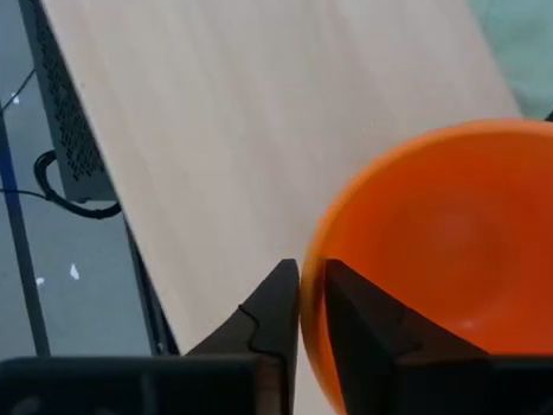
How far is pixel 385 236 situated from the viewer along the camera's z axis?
142 mm

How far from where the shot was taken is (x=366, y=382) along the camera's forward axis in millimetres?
72

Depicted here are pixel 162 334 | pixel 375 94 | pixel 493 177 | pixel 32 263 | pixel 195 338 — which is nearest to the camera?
pixel 493 177

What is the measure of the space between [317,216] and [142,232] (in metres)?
0.094

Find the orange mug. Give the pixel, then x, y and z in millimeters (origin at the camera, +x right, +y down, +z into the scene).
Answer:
[477, 262], at (76, 21, 145)

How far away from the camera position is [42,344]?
4.399 feet

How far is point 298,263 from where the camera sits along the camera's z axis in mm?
180

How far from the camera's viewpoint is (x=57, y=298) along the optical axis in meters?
1.310

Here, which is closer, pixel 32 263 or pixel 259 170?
pixel 259 170

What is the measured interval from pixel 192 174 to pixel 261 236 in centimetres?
4.8

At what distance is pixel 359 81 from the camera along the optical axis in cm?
17.4

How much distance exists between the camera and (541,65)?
0.236 metres

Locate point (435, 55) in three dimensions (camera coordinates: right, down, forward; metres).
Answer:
(0.067, -0.064, 0.161)

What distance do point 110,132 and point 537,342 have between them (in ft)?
0.704

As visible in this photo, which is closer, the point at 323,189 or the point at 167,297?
the point at 323,189

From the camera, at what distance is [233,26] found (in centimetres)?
19.1

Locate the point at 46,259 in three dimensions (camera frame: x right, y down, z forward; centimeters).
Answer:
(-79.7, 17.9, 132.0)

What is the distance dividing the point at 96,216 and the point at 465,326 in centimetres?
110.8
